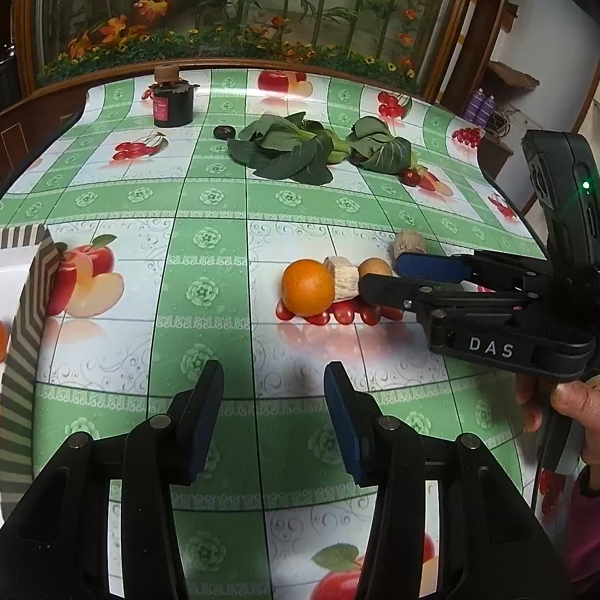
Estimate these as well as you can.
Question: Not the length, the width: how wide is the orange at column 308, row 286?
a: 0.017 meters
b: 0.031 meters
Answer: b

